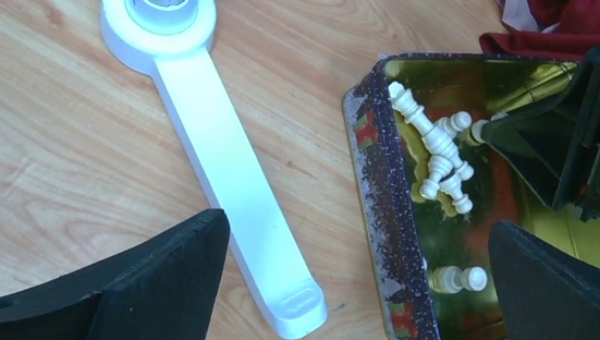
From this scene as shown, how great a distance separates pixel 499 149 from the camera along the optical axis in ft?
0.998

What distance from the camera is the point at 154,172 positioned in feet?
0.863

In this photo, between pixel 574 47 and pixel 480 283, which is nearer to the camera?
pixel 480 283

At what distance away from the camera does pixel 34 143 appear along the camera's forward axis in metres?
0.250

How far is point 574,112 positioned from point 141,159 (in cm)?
23.0

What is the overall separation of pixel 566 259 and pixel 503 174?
0.818 feet

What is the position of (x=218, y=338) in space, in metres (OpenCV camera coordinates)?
(-0.042, 0.088, 0.252)

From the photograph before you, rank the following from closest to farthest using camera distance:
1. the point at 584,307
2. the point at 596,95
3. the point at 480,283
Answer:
the point at 584,307 < the point at 596,95 < the point at 480,283

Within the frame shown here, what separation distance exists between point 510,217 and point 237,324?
7.96 inches

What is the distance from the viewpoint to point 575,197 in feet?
0.816

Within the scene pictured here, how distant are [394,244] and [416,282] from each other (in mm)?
25

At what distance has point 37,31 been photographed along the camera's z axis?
0.263 meters

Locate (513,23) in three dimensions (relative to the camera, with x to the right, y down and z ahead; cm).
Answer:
(17.8, -12.2, 37.1)

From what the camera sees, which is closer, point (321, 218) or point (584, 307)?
point (584, 307)

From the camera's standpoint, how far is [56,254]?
0.789 feet

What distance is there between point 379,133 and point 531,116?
0.308 feet

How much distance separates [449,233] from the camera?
0.306m

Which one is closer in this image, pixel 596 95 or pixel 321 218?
pixel 596 95

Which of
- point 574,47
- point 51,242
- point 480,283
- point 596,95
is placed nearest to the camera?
point 596,95

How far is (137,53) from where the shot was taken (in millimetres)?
255

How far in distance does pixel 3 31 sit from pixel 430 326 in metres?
0.265

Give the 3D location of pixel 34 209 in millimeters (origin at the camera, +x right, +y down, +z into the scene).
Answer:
(-127, 19, 243)

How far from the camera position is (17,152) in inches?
9.71
